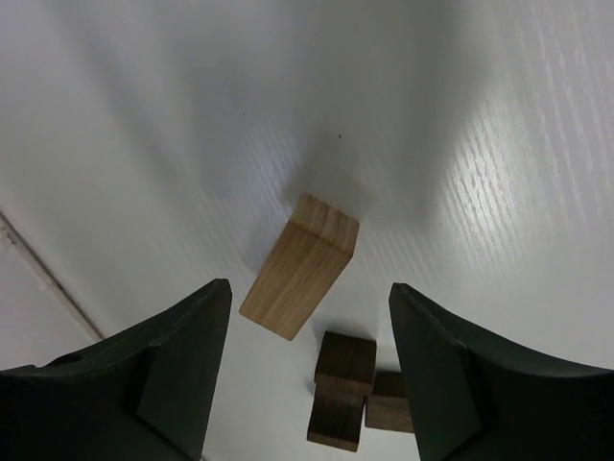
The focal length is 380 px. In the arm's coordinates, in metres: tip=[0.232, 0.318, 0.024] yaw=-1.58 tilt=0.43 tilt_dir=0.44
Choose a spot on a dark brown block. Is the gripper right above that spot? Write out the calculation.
Dark brown block: pixel (389, 413)
Spot straight below the gripper: (312, 274)
Gap right in the image ≈ 0.041 m
Gap up in the image ≈ -0.097 m
Image right, in the arm's axes = (cos(yaw), sin(yaw)) = (cos(-1.58), sin(-1.58)) = (-0.009, -1.000)
Image up, in the arm's axes = (-sin(yaw), cos(yaw)) = (1.000, -0.009)
Move = gap right * image right + gap up * image up = 0.041 * (-0.009, -1.000) + (-0.097) * (1.000, -0.009) = (-0.097, -0.040) m
Target = tip + move = (0.232, 0.318) + (-0.097, -0.040) = (0.135, 0.278) m
Distance to move = sqrt((-0.097)^2 + (-0.040)^2) = 0.105 m
Lined up (within 0.02 m)? 0.105 >= 0.02, so no
